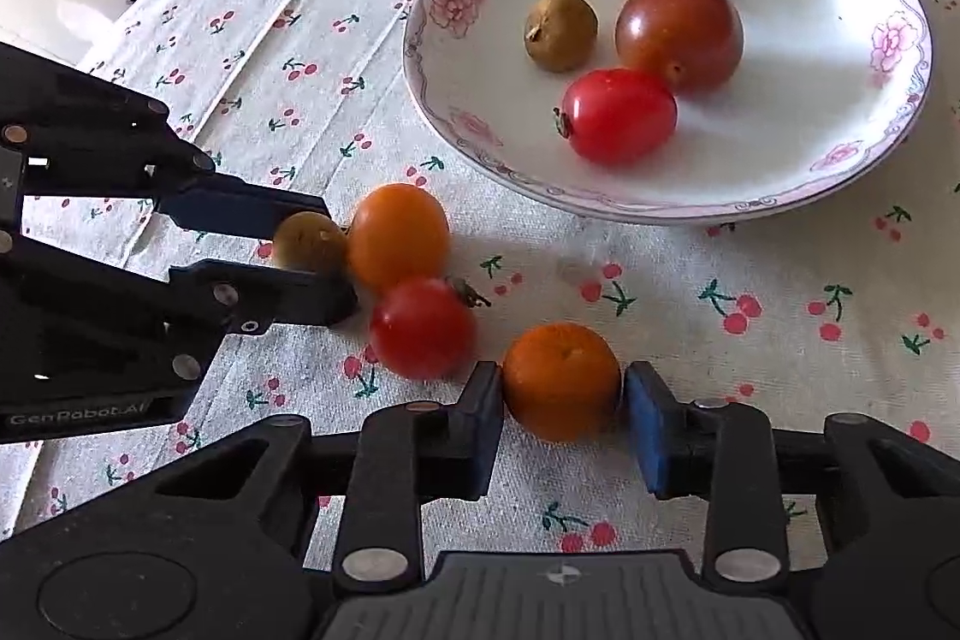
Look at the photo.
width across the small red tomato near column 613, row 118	0.033 m
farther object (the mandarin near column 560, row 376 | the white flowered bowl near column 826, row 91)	The white flowered bowl
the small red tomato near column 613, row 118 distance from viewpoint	0.181 m
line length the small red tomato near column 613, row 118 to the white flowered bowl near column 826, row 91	0.079 m
